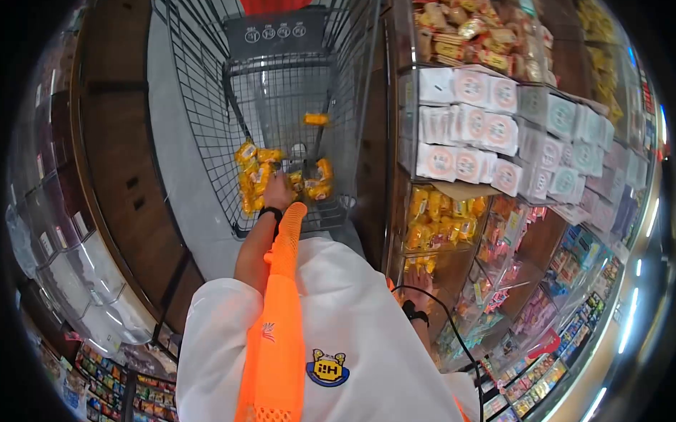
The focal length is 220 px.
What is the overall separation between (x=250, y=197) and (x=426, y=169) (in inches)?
21.73

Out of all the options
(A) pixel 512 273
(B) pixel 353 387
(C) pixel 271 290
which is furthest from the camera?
(A) pixel 512 273

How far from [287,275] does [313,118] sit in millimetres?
582

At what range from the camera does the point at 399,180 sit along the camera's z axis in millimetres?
718

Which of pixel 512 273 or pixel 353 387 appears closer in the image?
pixel 353 387

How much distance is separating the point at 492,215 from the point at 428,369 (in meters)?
0.564

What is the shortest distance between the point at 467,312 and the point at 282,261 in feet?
2.598

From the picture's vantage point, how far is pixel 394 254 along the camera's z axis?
848mm

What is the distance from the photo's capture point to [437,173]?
511mm

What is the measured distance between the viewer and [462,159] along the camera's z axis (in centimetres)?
48.3

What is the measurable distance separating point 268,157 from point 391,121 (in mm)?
425

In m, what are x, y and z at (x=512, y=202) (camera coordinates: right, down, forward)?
(0.499, -0.022, 0.487)

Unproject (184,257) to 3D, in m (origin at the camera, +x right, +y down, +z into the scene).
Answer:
(-0.990, 0.300, 1.144)

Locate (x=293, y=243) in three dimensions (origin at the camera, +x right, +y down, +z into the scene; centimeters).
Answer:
(-8.3, 6.1, 40.5)

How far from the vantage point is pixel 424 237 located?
61.6cm

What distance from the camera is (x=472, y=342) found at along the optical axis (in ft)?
2.686

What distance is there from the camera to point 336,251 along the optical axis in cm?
54.1

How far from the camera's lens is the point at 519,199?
0.451 metres

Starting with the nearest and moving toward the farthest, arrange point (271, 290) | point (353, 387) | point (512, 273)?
point (353, 387)
point (271, 290)
point (512, 273)

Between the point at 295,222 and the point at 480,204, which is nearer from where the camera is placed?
the point at 295,222

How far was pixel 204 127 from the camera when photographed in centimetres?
46.0

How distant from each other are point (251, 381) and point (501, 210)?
2.340ft

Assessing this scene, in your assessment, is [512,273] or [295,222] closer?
[295,222]
